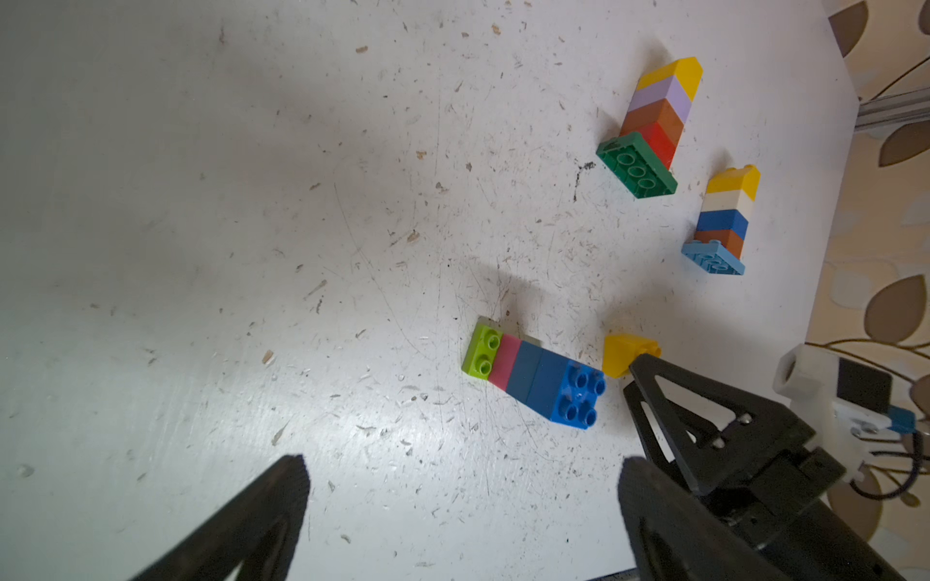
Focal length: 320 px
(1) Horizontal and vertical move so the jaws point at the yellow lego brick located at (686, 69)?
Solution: 173mm to the right / 119mm up
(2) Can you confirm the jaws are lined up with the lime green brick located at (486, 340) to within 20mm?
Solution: nope
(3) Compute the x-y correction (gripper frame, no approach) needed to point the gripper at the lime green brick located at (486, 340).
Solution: 14mm to the right / 31mm down
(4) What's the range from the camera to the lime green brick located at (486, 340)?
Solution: 206mm
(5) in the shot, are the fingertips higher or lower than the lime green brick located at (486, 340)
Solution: lower
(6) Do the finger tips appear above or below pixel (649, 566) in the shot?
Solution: above
